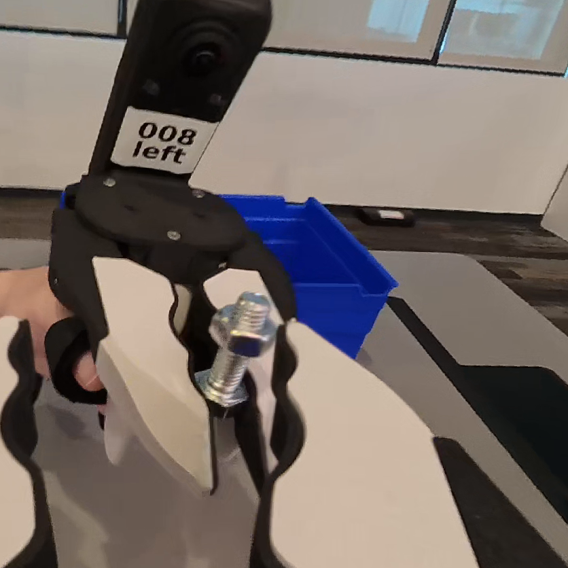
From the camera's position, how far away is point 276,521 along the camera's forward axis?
73 mm

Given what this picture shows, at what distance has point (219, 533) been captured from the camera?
34.1 cm

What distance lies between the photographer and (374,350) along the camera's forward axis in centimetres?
58.8

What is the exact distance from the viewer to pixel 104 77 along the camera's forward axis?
103.19 inches

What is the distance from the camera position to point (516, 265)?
3.036 metres
